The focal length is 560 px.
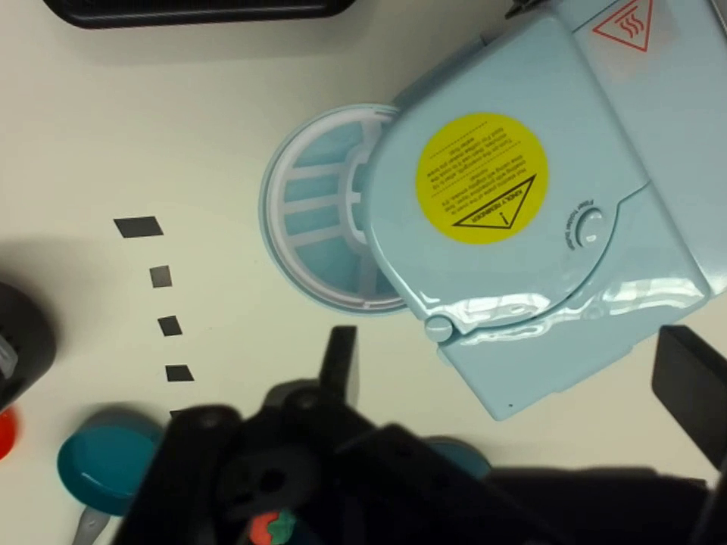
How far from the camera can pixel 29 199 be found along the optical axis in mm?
502

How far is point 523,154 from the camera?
0.264m

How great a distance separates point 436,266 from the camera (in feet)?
0.941

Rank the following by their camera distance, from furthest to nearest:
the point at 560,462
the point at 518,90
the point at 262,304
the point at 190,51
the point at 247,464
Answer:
1. the point at 560,462
2. the point at 262,304
3. the point at 190,51
4. the point at 518,90
5. the point at 247,464

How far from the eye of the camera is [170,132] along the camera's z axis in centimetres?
47.6

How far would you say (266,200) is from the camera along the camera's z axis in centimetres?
29.9

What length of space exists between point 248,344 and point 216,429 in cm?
44.6

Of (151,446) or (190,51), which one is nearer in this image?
(190,51)

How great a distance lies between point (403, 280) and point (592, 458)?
1.319 feet

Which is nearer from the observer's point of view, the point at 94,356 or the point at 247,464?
the point at 247,464

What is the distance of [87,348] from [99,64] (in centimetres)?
26.3

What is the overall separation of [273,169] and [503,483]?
0.230 m

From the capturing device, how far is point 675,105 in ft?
0.844

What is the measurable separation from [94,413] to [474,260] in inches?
18.32

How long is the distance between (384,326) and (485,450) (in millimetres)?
178

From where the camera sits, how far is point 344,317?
0.529 meters

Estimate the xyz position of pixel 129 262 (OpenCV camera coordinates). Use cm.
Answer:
(-21.1, -0.9, 51.9)

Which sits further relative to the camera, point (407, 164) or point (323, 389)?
point (407, 164)

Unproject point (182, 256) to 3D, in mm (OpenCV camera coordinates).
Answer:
(-164, -14, 515)

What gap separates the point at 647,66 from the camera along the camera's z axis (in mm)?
252

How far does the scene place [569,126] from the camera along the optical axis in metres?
0.258

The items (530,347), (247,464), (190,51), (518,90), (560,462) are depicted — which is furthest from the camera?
(560,462)

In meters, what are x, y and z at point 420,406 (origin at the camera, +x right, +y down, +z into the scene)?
(0.058, 0.135, 0.555)
